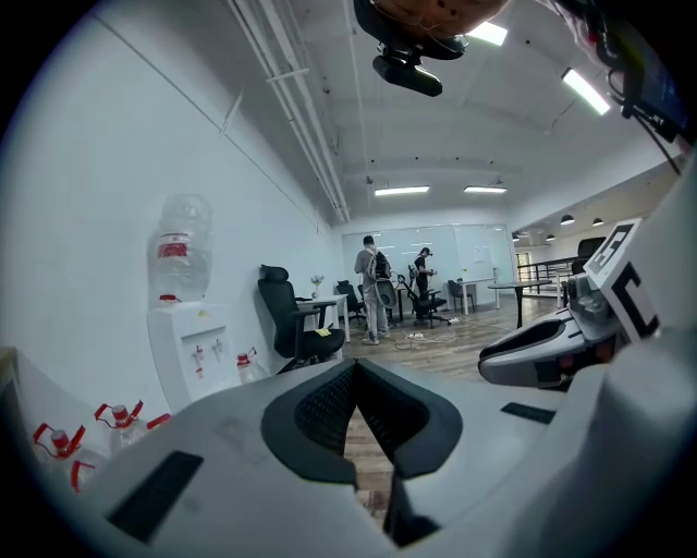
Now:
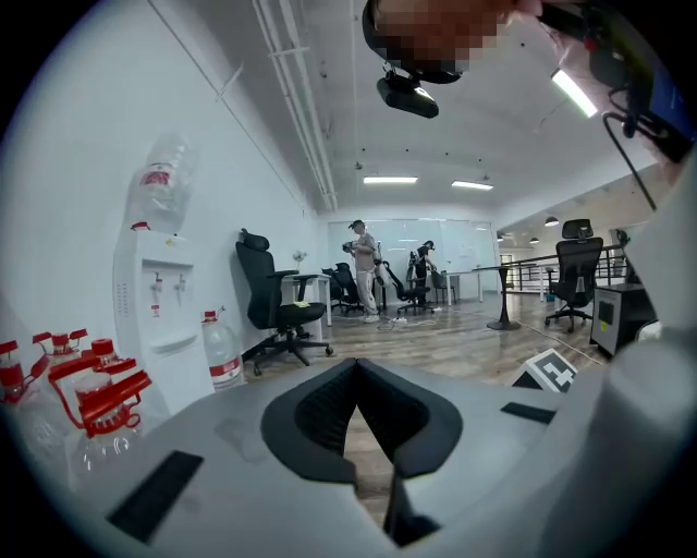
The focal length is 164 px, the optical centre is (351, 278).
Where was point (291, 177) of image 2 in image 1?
[303, 197]
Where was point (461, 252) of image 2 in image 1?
[476, 257]
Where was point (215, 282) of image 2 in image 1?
[241, 321]
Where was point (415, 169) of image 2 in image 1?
[426, 178]
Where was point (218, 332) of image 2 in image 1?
[251, 373]
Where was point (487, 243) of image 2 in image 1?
[502, 246]
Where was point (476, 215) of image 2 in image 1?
[490, 218]
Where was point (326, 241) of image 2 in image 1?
[341, 253]
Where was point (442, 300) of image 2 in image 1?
[460, 307]
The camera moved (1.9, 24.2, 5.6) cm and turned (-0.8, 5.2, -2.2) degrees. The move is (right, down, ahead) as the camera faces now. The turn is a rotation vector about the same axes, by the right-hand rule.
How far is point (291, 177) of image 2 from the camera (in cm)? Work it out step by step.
In image 1: (303, 197)
Lens distortion: too large to triangulate
Estimated depth ≈ 240.6 cm
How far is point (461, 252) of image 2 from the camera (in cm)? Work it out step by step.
In image 1: (476, 257)
Lens distortion: too large to triangulate
Estimated depth ≈ 420.6 cm
